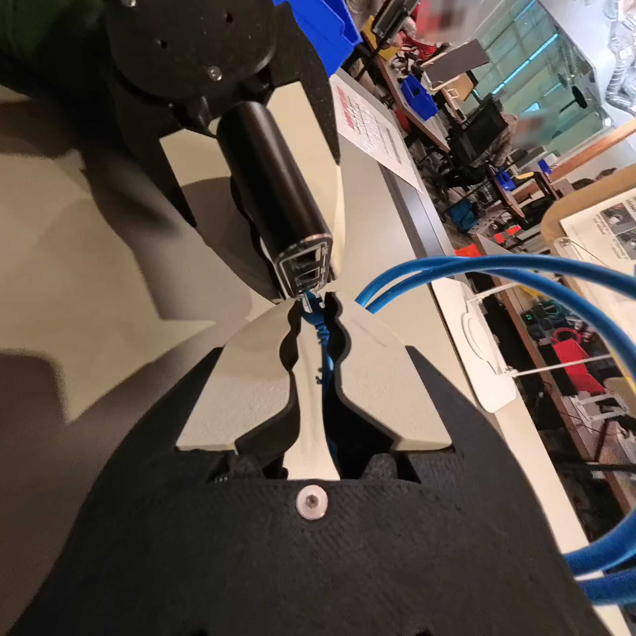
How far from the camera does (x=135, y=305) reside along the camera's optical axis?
0.531 ft

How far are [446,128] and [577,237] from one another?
5290mm

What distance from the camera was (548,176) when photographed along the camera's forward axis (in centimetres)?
452.6

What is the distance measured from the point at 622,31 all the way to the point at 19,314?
26.737ft

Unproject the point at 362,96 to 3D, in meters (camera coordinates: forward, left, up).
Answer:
(0.604, -0.100, 0.501)

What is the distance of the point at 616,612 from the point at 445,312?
49.6 centimetres

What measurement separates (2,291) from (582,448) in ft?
5.880

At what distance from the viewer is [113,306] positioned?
154mm

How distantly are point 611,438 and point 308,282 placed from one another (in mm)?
2088

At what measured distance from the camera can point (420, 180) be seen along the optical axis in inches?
24.69

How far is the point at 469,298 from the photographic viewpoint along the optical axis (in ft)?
1.683

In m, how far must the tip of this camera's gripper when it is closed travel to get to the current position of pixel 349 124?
0.501

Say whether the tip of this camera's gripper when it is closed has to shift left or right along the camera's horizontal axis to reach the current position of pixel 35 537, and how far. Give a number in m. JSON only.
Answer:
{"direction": "left", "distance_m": 0.112}

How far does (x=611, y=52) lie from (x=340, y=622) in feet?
27.034

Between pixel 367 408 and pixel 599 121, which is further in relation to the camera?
pixel 599 121

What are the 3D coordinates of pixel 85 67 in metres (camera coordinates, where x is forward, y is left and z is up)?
(0.166, 0.145, 0.156)

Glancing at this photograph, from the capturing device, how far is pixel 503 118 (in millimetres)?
2960

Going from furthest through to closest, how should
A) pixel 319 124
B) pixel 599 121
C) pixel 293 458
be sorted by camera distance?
1. pixel 599 121
2. pixel 293 458
3. pixel 319 124

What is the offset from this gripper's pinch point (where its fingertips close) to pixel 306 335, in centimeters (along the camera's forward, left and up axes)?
(9.1, 0.9, -2.4)

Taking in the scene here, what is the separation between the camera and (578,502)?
51.52 inches

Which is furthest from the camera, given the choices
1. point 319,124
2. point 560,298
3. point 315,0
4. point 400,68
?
point 400,68

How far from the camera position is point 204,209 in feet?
0.415

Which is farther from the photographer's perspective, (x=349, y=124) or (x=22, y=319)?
(x=349, y=124)

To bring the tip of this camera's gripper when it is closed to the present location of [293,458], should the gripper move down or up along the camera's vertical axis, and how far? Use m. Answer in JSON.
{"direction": "down", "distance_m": 0.106}

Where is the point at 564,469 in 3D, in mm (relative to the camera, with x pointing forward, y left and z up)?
(1221, -1128, -693)

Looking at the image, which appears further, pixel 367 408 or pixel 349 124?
pixel 349 124

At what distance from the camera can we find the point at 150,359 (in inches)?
6.11
